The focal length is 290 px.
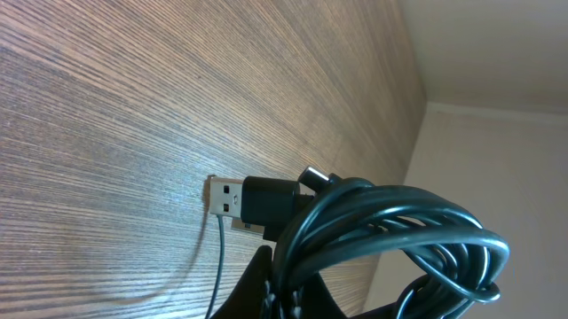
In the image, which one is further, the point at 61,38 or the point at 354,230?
the point at 61,38

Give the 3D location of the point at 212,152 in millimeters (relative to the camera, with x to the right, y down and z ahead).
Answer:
(-68, -7, 271)

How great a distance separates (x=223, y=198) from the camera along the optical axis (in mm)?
276

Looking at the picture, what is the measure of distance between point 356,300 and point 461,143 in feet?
1.732

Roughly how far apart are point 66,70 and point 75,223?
0.100 metres

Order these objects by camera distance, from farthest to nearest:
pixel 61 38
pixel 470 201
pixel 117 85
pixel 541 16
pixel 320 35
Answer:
1. pixel 470 201
2. pixel 541 16
3. pixel 320 35
4. pixel 117 85
5. pixel 61 38

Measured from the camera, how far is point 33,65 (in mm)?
159

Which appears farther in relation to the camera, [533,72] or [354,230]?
[533,72]

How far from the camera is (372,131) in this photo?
0.569 meters

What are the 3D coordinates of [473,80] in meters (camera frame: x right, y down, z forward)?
(0.473, -0.201, 0.713)

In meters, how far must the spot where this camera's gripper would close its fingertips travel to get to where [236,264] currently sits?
0.260

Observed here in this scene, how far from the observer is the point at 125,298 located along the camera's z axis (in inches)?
9.17

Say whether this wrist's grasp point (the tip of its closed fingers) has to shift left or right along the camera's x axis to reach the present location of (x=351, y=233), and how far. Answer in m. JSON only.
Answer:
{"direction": "right", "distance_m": 0.021}

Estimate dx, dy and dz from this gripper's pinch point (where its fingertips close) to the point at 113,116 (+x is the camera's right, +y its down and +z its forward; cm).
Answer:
(-11.7, -6.4, 10.1)

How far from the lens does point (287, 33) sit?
31.6 centimetres

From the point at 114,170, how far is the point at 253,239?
0.617 feet

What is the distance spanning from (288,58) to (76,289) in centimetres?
28.8

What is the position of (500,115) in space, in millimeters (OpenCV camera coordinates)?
(600, -124, 789)

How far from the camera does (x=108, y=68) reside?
0.619ft

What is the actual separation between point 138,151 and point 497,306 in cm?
84.7

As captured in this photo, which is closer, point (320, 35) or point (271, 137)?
point (271, 137)

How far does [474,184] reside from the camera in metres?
0.770

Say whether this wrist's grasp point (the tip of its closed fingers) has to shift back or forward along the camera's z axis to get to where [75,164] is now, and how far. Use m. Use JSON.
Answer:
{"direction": "forward", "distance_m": 0.090}

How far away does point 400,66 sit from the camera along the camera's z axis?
0.615 m

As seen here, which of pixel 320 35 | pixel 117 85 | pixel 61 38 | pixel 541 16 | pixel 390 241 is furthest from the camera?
pixel 541 16

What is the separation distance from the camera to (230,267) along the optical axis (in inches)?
12.81

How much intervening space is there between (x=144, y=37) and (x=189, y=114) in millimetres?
66
